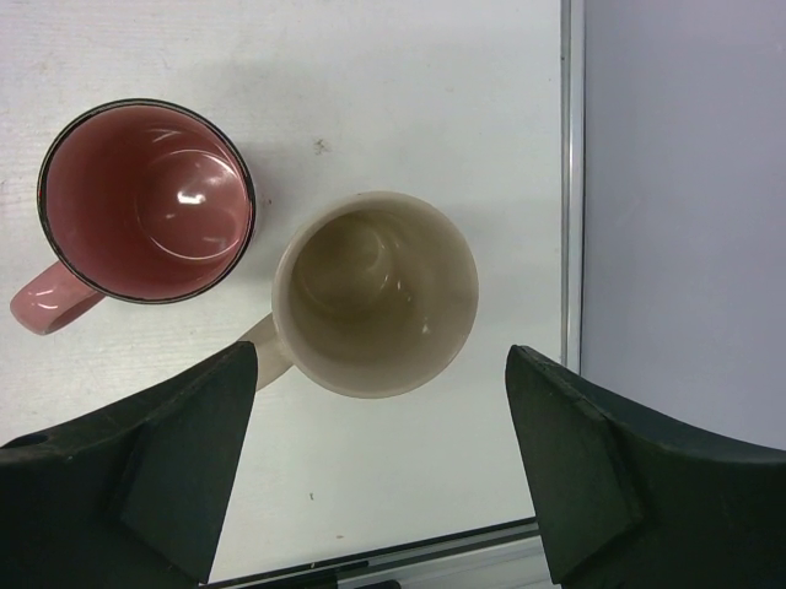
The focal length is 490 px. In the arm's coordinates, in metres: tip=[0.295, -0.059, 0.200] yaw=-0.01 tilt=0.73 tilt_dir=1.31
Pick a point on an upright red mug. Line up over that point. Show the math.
Upright red mug: pixel (146, 203)
Going straight down, the gripper lands at: (324, 276)
Error right in the image ≈ -0.110 m
Error up in the image ≈ 0.049 m
Image right, in the arm's axes = (cos(yaw), sin(yaw)) = (cos(-0.01), sin(-0.01)) = (1.000, -0.010)
Image up, in the arm's axes = (-sin(yaw), cos(yaw)) = (0.010, 1.000)
Move = error right * image right + error up * image up = -0.110 * (1.000, -0.010) + 0.049 * (0.010, 1.000) = (-0.110, 0.050) m
Goal = tip + move = (0.295, -0.059) + (-0.110, 0.050) = (0.185, -0.009) m
Length of the move = sqrt((-0.110)^2 + 0.050^2) = 0.121 m
Lined up to begin with (within 0.02 m)? 0.121 >= 0.02, so no
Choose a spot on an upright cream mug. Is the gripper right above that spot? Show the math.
Upright cream mug: pixel (375, 295)
Going straight down, the gripper lands at: (324, 276)
Error right in the image ≈ 0.035 m
Error up in the image ≈ -0.015 m
Image right, in the arm's axes = (cos(yaw), sin(yaw)) = (cos(-0.01), sin(-0.01)) = (1.000, -0.010)
Image up, in the arm's axes = (-sin(yaw), cos(yaw)) = (0.010, 1.000)
Move = error right * image right + error up * image up = 0.035 * (1.000, -0.010) + (-0.015) * (0.010, 1.000) = (0.035, -0.015) m
Goal = tip + move = (0.295, -0.059) + (0.035, -0.015) = (0.330, -0.074) m
Length of the move = sqrt(0.035^2 + (-0.015)^2) = 0.038 m
Lined up (within 0.02 m)? 0.038 >= 0.02, so no
